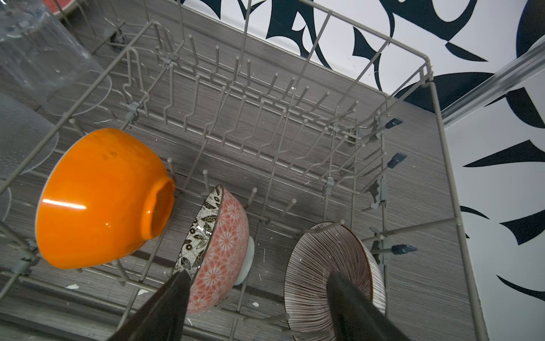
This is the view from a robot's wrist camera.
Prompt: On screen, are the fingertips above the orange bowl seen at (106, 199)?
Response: No.

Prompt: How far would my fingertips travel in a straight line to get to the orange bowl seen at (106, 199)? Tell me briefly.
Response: From the fingertips, the distance to the orange bowl seen at (106, 199) comes to 121 millimetres.

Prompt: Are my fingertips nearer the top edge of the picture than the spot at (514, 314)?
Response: Yes.

